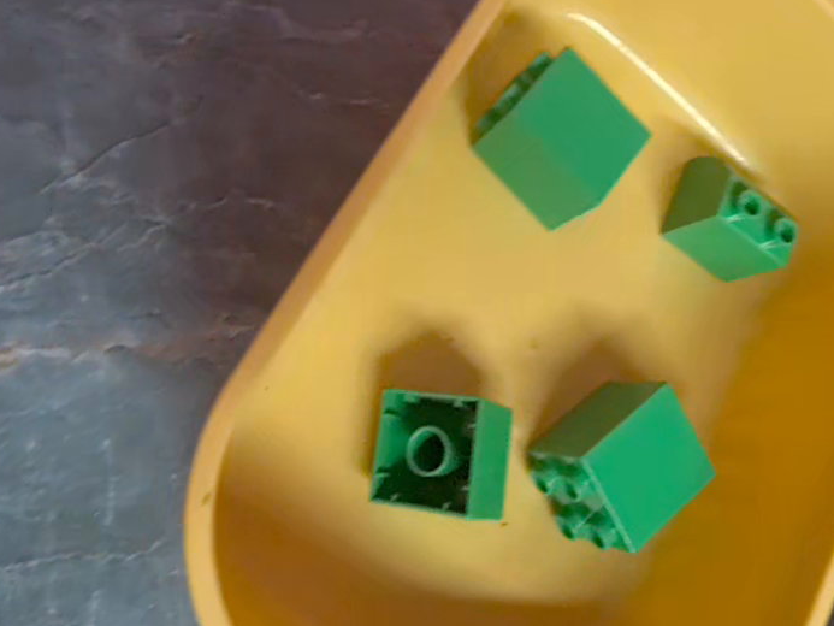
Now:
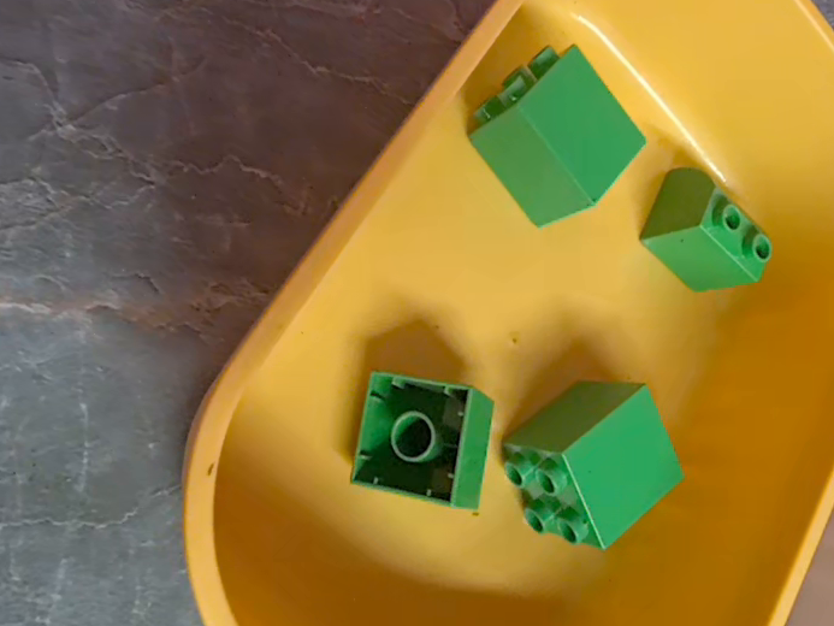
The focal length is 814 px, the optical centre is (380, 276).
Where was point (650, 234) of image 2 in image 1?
[670, 227]
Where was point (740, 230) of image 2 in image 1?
[762, 215]
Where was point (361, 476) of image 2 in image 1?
[380, 493]
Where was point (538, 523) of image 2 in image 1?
[569, 530]
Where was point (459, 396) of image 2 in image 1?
[469, 408]
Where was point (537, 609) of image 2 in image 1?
[575, 618]
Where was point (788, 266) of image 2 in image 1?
[817, 248]
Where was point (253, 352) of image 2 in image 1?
[242, 381]
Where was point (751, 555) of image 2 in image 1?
[790, 551]
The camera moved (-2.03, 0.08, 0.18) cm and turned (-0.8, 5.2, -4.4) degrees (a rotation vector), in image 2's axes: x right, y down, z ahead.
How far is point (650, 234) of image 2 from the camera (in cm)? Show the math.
In image 1: (670, 227)
Lens distortion: small
Without the rotation = (670, 227) rotated by (0.8, -5.2, 4.4) degrees = (593, 236)
Disparity in x = 593 − 650 = -57 px
Pixels from centre = 593 − 380 = 213 px
Depth = (focal length × move right − pixels from centre × move ahead) / disparity = (814 × (-2.03) − 213 × 0.18) / (-57) = (-1652.42 − 38.34) / (-57) = -1690.76 / (-57) = 29.7 cm
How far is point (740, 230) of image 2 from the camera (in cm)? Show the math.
In image 1: (762, 215)
Lens distortion: small
Without the rotation = (762, 215) rotated by (0.8, -5.2, 4.4) degrees = (679, 232)
Disparity in x = 679 − 740 = -61 px
Pixels from centre = 679 − 380 = 299 px
Depth = (focal length × move right − pixels from centre × move ahead) / disparity = (814 × (-2.03) − 299 × 0.18) / (-61) = (-1652.42 − 53.82) / (-61) = -1706.24 / (-61) = 28.0 cm
